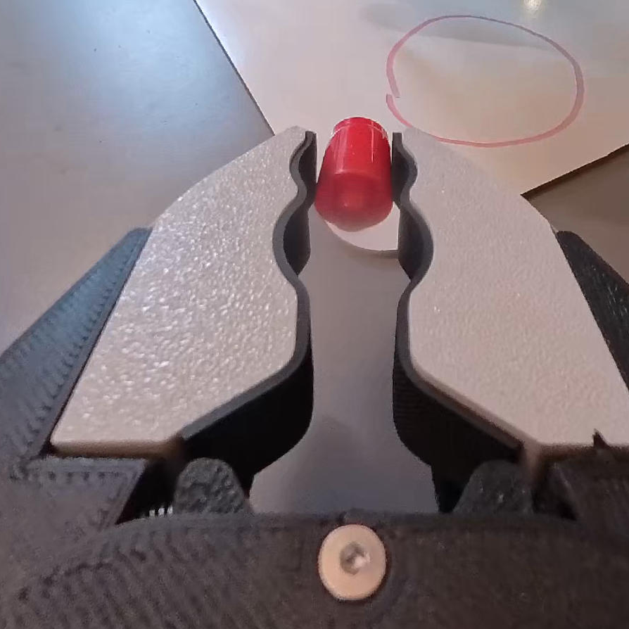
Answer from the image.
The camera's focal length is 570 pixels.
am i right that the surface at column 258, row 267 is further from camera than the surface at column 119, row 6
No
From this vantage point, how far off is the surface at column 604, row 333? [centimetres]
8 centimetres
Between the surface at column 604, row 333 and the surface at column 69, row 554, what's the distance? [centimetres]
7 centimetres
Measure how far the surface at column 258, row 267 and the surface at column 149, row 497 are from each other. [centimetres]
3 centimetres
